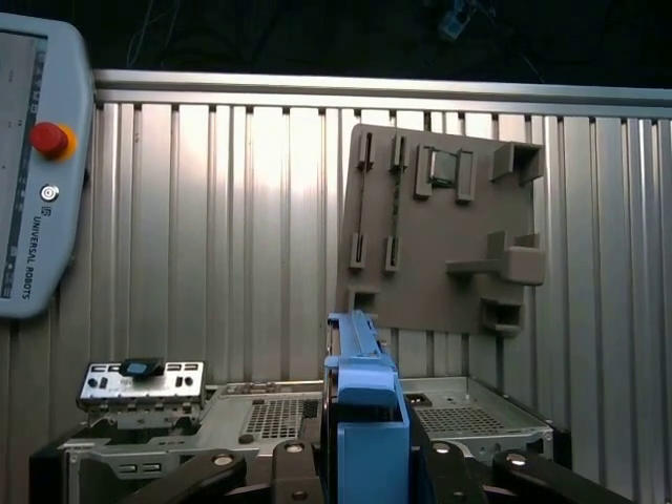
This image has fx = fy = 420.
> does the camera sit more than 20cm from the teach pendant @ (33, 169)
Yes.
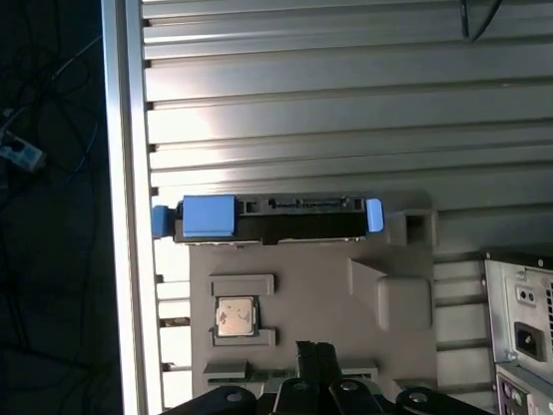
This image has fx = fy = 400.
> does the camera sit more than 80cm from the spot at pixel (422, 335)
No.
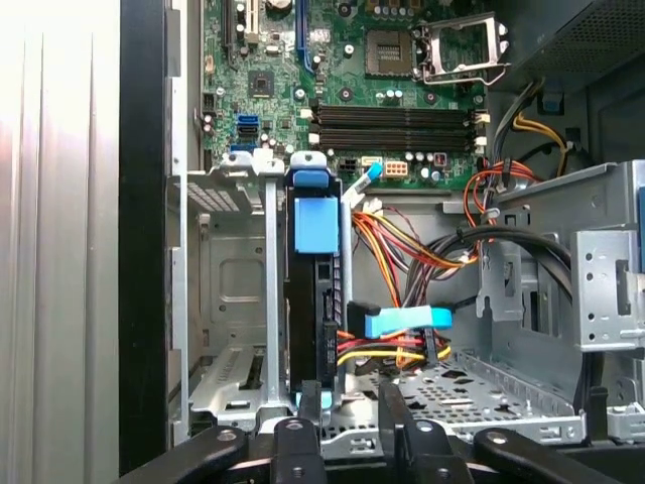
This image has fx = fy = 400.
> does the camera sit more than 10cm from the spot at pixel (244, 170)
Yes.
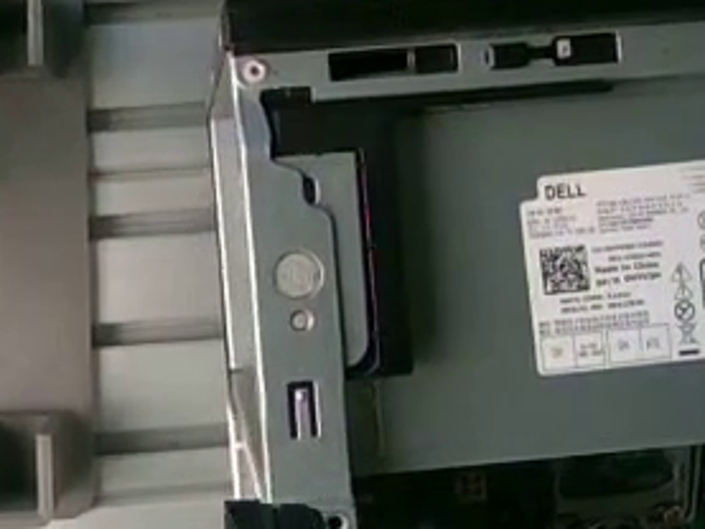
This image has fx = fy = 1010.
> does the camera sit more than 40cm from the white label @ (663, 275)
No.
